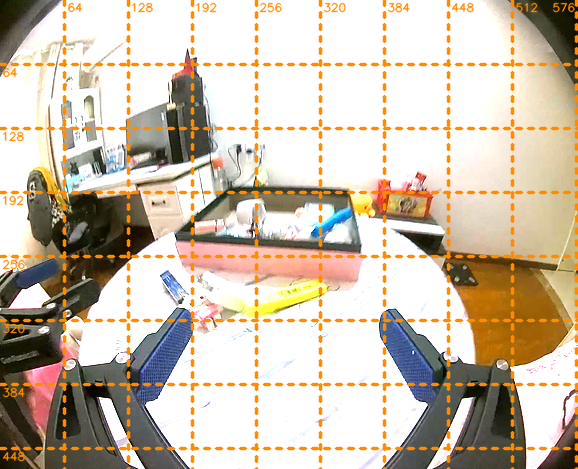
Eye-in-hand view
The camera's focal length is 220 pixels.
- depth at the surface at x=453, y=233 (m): 1.364
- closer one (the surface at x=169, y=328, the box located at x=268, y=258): surface at x=169, y=328
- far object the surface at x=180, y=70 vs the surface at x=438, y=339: surface at x=180, y=70
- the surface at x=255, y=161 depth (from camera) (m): 1.425
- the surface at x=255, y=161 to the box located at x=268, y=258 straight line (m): 1.279
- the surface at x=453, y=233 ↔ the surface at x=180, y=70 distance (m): 2.236
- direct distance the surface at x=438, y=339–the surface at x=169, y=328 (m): 0.259
